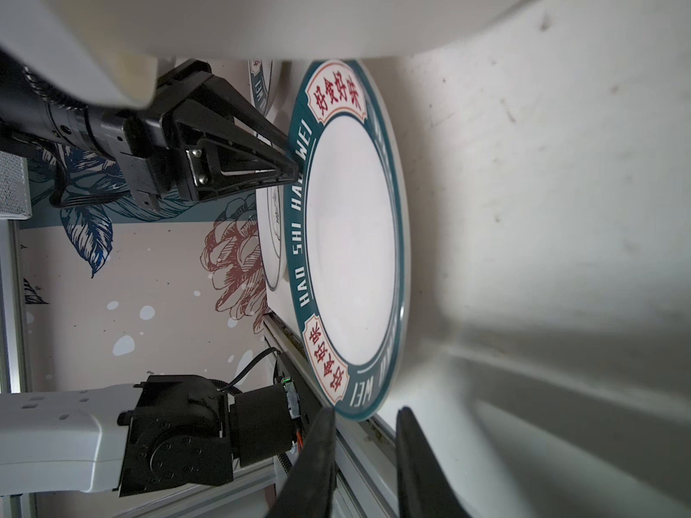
Operator: Determine the distance from the green-rimmed plate located at (354,234) to the spot at pixel (421,414).
Robot: About 8.5 cm
Operator: Depth reading at the spot at pixel (500,300)?
Robot: About 7.6 cm
Operator: Depth order question: does the green-rimmed plate located at (354,234) come after the countertop located at (581,180) going away from the camera?
Robot: Yes
